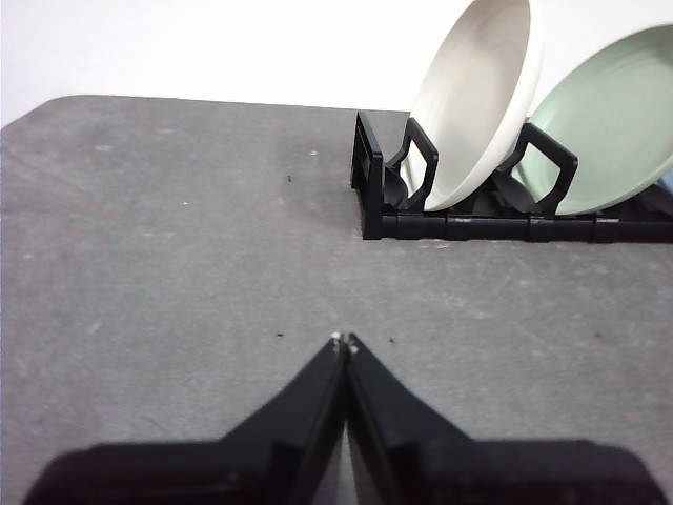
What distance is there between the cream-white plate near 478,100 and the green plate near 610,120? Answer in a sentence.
Taking depth into account, the cream-white plate near 478,100 and the green plate near 610,120 are 5.6 inches apart.
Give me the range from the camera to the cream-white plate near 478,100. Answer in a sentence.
The cream-white plate near 478,100 lies at roughly 16.9 inches from the camera.
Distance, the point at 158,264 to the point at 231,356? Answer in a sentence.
The point at 231,356 lies at a distance from the point at 158,264 of about 4.4 inches.
